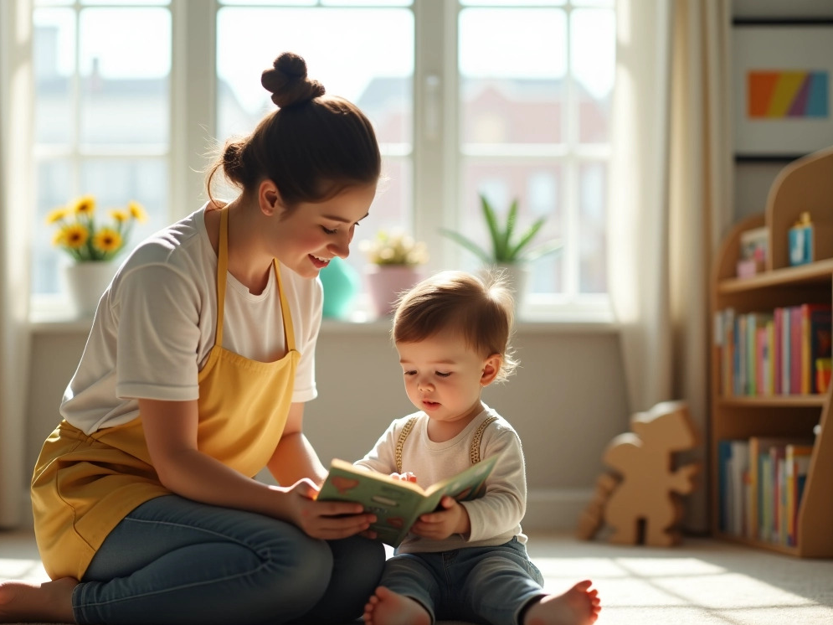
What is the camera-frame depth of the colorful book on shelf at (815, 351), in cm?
257.8
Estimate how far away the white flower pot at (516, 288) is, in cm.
315.8
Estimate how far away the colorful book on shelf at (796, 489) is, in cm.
256.1
